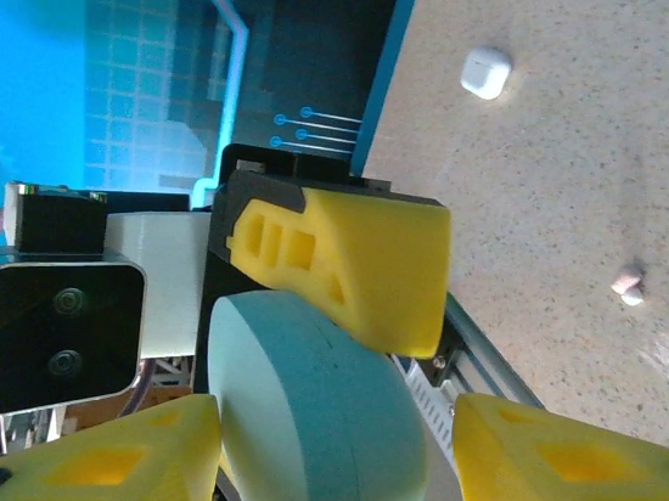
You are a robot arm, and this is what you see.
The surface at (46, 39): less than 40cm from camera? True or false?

false

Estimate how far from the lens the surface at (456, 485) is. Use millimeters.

approx. 505mm

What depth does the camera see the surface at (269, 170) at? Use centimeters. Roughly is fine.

approx. 16cm

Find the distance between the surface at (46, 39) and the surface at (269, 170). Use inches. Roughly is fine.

approx. 24in

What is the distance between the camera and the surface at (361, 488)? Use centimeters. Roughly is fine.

approx. 7cm

